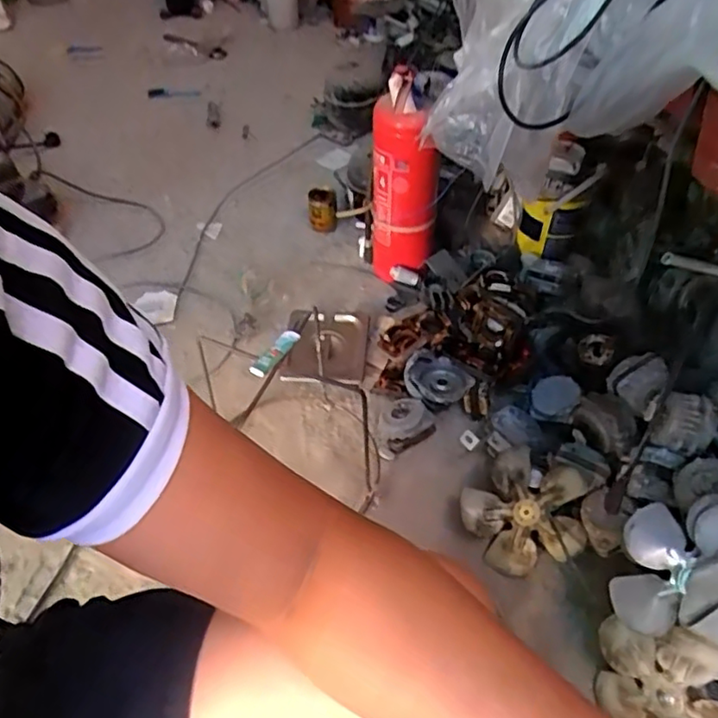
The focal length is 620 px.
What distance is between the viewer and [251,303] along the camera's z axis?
1.240 m

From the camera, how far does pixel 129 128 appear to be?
1939 millimetres

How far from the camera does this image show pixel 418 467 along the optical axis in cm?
106.2

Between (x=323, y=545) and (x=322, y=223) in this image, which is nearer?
(x=323, y=545)

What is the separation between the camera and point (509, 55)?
699 mm

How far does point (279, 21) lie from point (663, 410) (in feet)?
6.394

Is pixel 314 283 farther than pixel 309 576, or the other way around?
pixel 314 283

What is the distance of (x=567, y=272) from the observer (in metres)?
1.222

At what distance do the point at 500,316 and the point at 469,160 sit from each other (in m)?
0.345

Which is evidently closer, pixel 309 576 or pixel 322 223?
pixel 309 576

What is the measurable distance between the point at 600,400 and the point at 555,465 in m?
0.128

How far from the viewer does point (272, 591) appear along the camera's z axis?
29.9 cm

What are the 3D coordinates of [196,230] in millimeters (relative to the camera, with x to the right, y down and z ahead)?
(-380, -300, 1453)

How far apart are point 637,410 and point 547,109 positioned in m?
0.472

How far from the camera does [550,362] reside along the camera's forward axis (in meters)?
1.061

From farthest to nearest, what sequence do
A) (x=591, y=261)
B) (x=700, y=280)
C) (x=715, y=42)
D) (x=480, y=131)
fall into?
(x=591, y=261), (x=700, y=280), (x=480, y=131), (x=715, y=42)

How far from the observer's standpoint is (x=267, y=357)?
0.808 m

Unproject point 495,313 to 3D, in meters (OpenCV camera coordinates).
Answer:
(0.235, -0.078, 1.060)

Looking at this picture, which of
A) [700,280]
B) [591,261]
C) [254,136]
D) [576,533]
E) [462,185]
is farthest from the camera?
[254,136]

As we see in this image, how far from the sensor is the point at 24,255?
20.8 cm

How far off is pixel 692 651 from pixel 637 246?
0.862 meters

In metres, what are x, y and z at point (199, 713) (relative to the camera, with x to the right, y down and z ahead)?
(-0.092, 0.205, 0.357)

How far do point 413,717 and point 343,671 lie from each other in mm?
39
